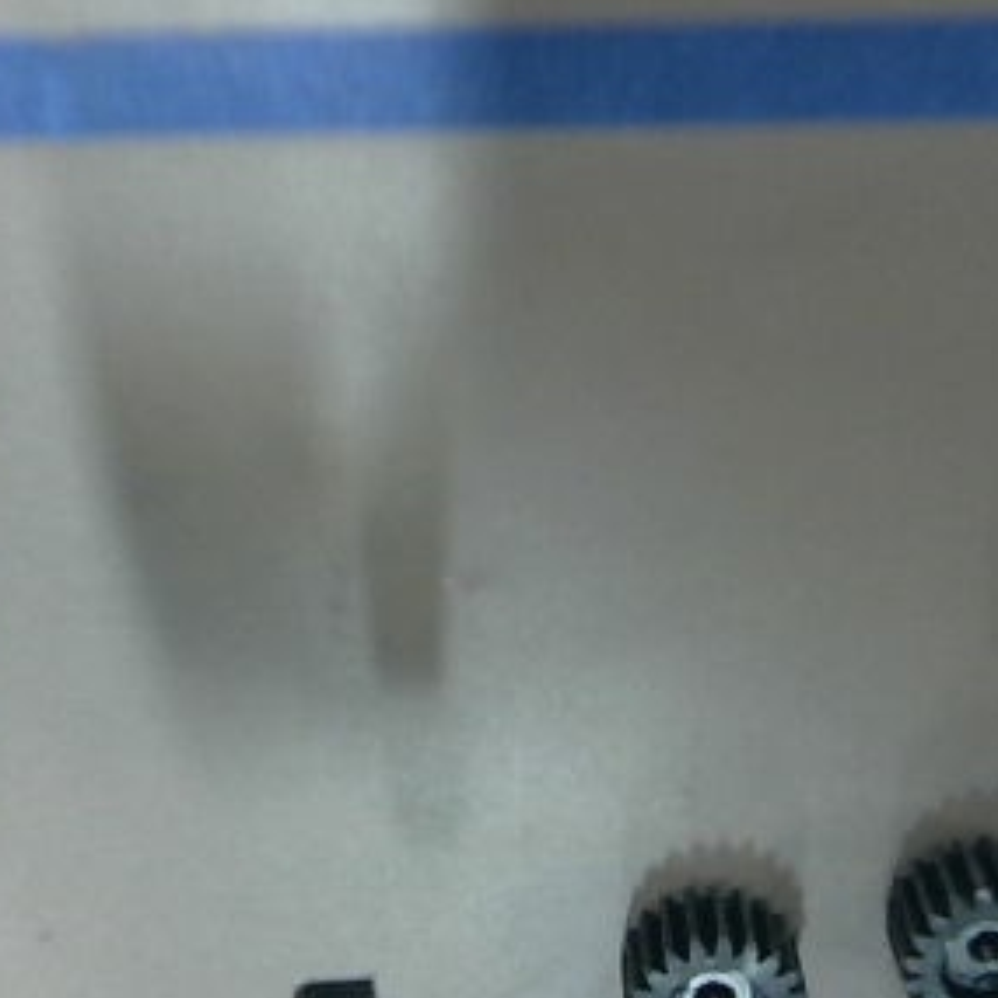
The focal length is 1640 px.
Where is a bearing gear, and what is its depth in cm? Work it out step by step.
Location: (716, 982)
Edges: (625, 987), (803, 987)
Size in pixels = 803 - 625 = 178 px
Physical size ≈ 2.2 cm
Distance = focal length · physical size / size in pixels = 1640 · 2.2 / 178 = 20.3 cm
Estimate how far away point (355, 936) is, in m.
0.199
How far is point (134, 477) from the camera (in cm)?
17.4
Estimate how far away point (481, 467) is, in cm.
17.5
